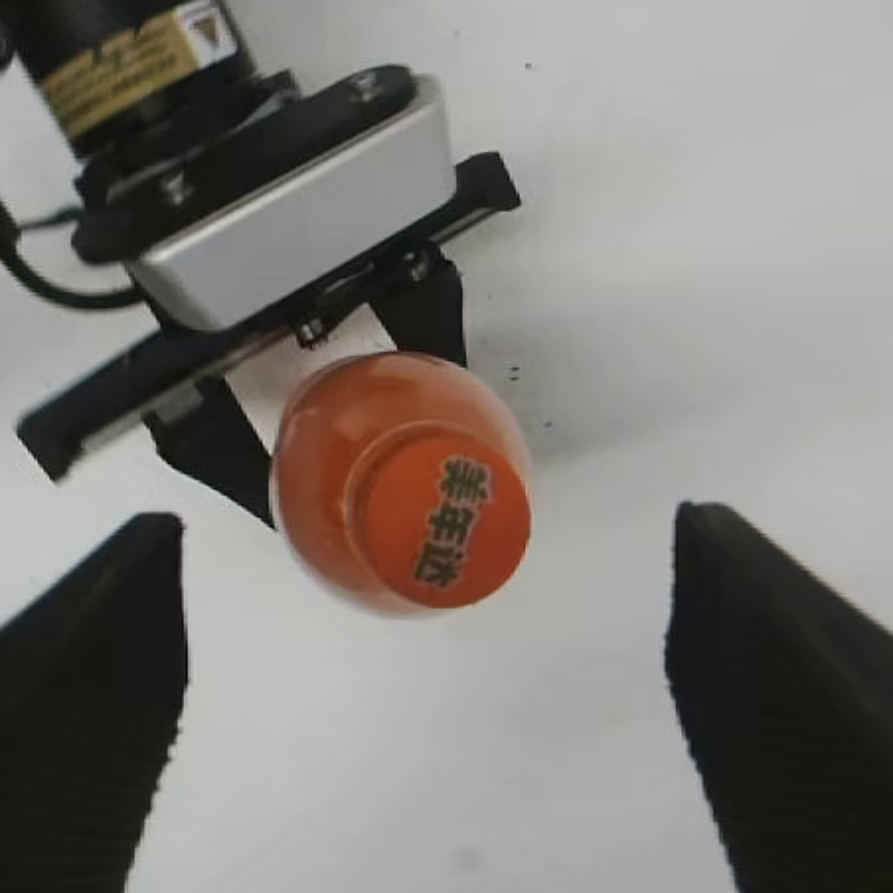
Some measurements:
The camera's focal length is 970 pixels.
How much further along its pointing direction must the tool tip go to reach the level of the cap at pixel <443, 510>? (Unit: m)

0.039 m

